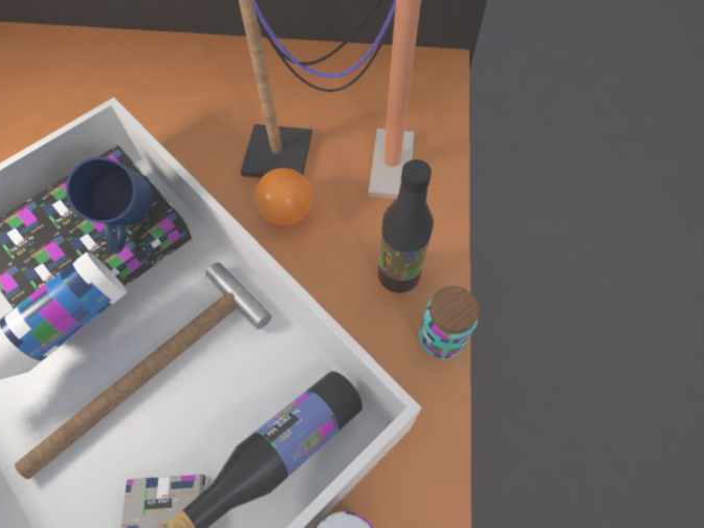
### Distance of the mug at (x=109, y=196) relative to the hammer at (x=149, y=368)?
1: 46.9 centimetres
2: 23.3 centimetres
2

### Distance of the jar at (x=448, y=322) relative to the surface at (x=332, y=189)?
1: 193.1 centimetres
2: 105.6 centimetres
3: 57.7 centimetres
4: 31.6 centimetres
4

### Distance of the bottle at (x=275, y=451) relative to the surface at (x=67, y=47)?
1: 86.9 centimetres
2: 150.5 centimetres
1

